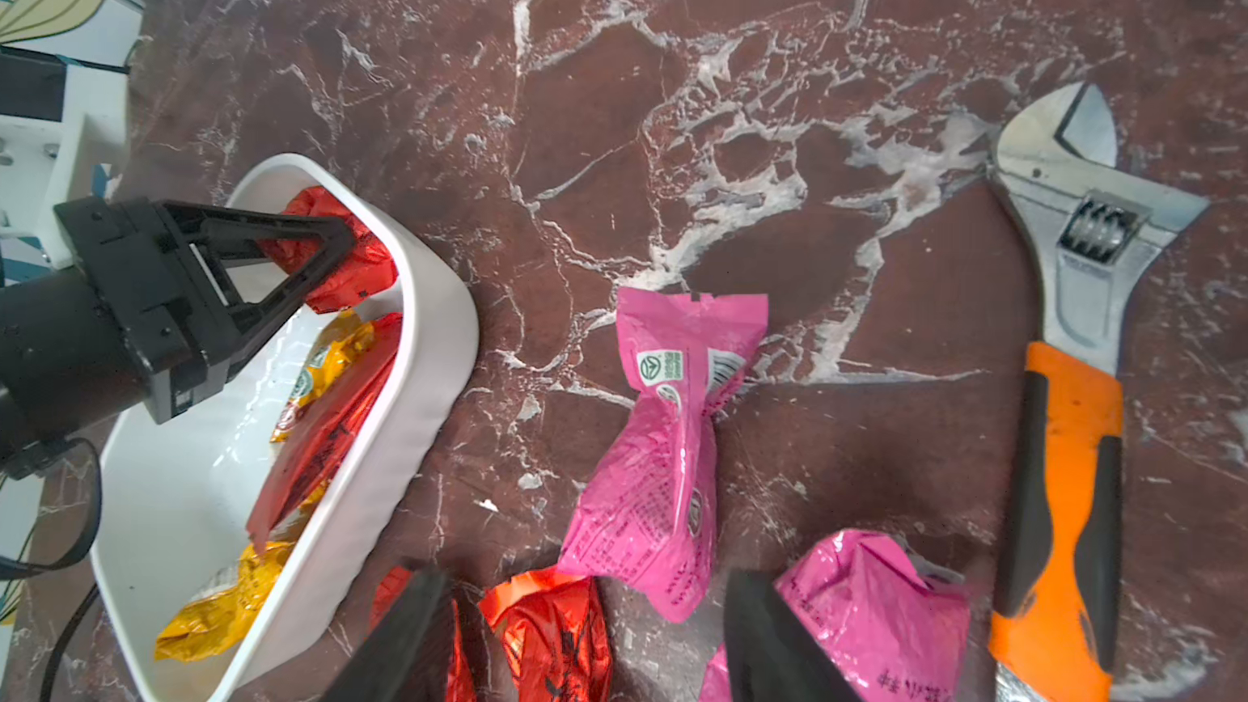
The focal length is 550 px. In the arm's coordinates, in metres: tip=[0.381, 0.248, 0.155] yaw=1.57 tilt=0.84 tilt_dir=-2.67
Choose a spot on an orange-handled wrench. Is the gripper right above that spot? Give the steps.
Orange-handled wrench: pixel (1063, 446)
Spot straight below the gripper: (742, 513)
Error right in the image: about 0.100 m
Error up in the image: about 0.025 m
Image right, in the arm's axes = (cos(yaw), sin(yaw)) = (cos(1.57), sin(1.57)) = (0.001, 1.000)
Image up, in the arm's axes = (-sin(yaw), cos(yaw)) = (-1.000, 0.001)
Move = error right * image right + error up * image up = 0.100 * (0.001, 1.000) + 0.025 * (-1.000, 0.001) = (-0.025, 0.100) m
Target = tip + move = (0.381, 0.248) + (-0.025, 0.100) = (0.356, 0.348) m
Length of the move = sqrt((-0.025)^2 + 0.100^2) = 0.103 m
Lined up (within 0.02 m)? 0.103 >= 0.02, so no
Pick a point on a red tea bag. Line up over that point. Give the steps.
Red tea bag: pixel (357, 284)
Spot straight below the gripper: (742, 513)
Error right in the image: about -0.173 m
Error up in the image: about 0.095 m
Image right, in the arm's axes = (cos(yaw), sin(yaw)) = (cos(1.57), sin(1.57)) = (0.001, 1.000)
Image up, in the arm's axes = (-sin(yaw), cos(yaw)) = (-1.000, 0.001)
Move = error right * image right + error up * image up = -0.173 * (0.001, 1.000) + 0.095 * (-1.000, 0.001) = (-0.095, -0.173) m
Target = tip + move = (0.381, 0.248) + (-0.095, -0.173) = (0.286, 0.075) m
Length of the move = sqrt((-0.095)^2 + (-0.173)^2) = 0.197 m
Lined up before the move (within 0.02 m)? 0.197 >= 0.02, so no
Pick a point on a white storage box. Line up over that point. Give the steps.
White storage box: pixel (410, 414)
Spot straight below the gripper: (742, 513)
Error right in the image: about -0.136 m
Error up in the image: about 0.036 m
Image right, in the arm's axes = (cos(yaw), sin(yaw)) = (cos(1.57), sin(1.57)) = (0.001, 1.000)
Image up, in the arm's axes = (-sin(yaw), cos(yaw)) = (-1.000, 0.001)
Move = error right * image right + error up * image up = -0.136 * (0.001, 1.000) + 0.036 * (-1.000, 0.001) = (-0.036, -0.136) m
Target = tip + move = (0.381, 0.248) + (-0.036, -0.136) = (0.345, 0.112) m
Length of the move = sqrt((-0.036)^2 + (-0.136)^2) = 0.141 m
Lined up before the move (within 0.02 m)? 0.141 >= 0.02, so no
